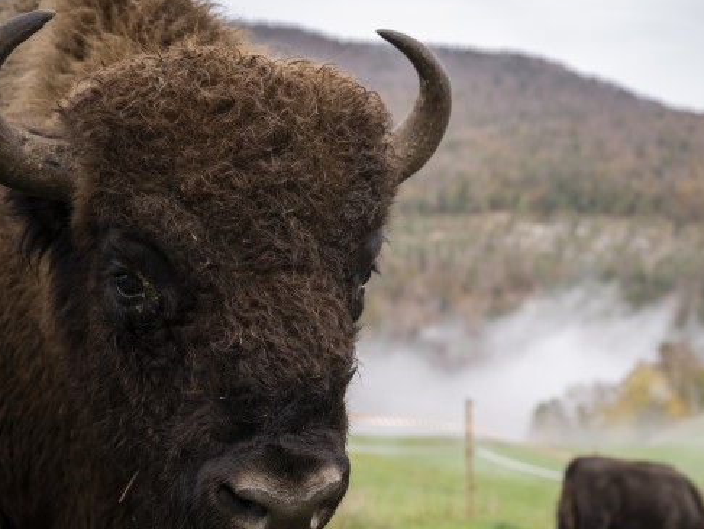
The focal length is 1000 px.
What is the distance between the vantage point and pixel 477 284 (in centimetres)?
7562

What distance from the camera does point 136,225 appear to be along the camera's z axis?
375 centimetres

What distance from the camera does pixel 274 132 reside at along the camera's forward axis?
383 centimetres

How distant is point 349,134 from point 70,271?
4.25 ft

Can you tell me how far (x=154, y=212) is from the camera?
3702 millimetres

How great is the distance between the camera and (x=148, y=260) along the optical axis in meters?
3.73

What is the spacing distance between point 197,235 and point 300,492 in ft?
3.42

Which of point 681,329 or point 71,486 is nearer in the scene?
point 71,486

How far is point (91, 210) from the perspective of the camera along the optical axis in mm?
3959

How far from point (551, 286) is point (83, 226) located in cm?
7219

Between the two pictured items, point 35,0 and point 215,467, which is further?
point 35,0

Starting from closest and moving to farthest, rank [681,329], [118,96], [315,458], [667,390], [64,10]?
[315,458]
[118,96]
[64,10]
[667,390]
[681,329]

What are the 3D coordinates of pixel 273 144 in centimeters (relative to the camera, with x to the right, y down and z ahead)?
(-30, -46, 382)

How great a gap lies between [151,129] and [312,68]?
33.4 inches

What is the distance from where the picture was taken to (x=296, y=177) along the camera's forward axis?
375 centimetres

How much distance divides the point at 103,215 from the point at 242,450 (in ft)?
3.84

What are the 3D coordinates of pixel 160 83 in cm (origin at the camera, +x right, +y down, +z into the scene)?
(-75, -71, 395)

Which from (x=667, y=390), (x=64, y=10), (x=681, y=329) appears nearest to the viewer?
(x=64, y=10)

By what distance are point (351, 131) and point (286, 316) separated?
981 millimetres

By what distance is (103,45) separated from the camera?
15.9 feet

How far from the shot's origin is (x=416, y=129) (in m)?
4.90

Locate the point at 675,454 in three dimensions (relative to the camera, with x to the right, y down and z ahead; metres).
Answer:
(8.39, 4.92, 25.80)
